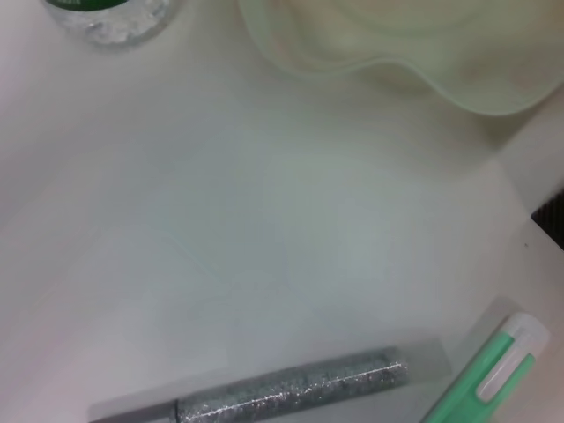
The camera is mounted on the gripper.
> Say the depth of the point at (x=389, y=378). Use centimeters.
19
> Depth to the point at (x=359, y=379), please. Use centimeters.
19
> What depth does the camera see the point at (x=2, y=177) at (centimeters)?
23
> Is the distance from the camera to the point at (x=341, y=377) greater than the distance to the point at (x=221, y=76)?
nope
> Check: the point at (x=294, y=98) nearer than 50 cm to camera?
yep
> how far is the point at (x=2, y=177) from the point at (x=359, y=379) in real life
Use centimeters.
17
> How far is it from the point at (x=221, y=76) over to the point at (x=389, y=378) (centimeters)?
15
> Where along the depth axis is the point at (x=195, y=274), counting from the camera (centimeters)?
21
